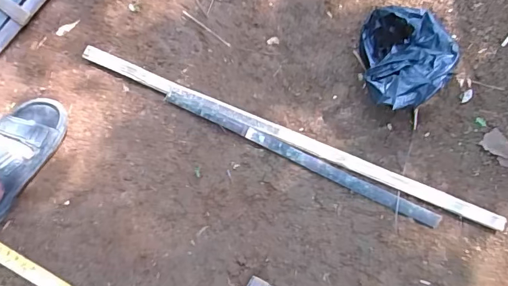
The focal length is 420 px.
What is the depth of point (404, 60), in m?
0.755
